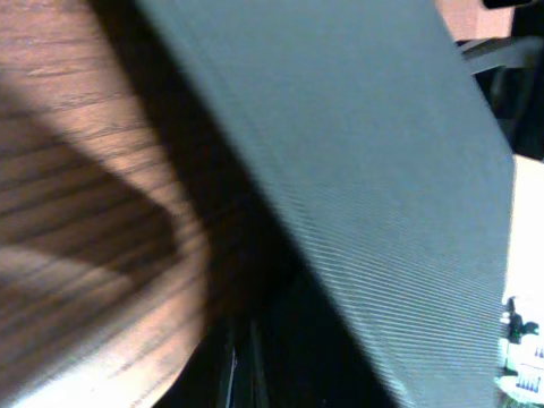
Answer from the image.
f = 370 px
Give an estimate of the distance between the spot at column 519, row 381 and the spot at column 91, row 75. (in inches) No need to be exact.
118

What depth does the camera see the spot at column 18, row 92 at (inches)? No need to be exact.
3

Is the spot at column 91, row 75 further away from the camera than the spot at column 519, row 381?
No

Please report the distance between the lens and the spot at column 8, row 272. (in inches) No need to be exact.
3

